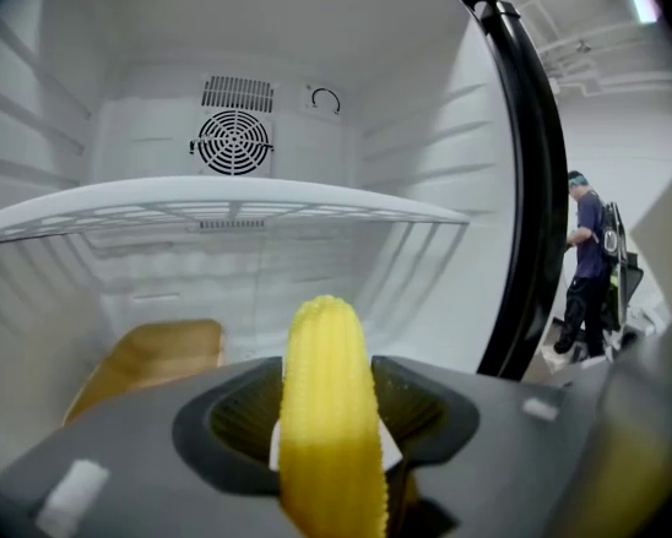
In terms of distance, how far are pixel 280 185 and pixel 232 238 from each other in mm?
178

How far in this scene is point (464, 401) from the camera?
5.5cm

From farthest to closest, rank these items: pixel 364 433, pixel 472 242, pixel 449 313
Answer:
pixel 449 313 > pixel 472 242 > pixel 364 433

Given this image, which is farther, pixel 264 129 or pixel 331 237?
pixel 331 237

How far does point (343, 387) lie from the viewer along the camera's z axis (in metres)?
0.10

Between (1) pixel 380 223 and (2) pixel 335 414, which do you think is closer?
(2) pixel 335 414

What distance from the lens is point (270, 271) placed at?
235 mm

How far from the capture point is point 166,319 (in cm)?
17.0

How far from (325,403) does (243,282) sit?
0.589 feet

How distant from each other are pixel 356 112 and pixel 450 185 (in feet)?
0.67

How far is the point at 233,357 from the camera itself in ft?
0.64

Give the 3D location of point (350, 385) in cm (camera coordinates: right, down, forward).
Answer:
(0.9, 6.8, 9.9)

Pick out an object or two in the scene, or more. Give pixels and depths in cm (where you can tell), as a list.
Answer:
- person (589, 259)
- shelf (196, 205)
- round fan vent (232, 141): 17.2 cm
- corn (330, 419): 8.8 cm

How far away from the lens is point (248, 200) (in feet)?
0.19

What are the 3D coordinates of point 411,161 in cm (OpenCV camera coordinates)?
(8.8, -12.3, 18.8)

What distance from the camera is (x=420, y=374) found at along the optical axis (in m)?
0.08

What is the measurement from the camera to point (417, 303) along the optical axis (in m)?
0.20

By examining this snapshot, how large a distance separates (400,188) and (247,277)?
8.71 inches
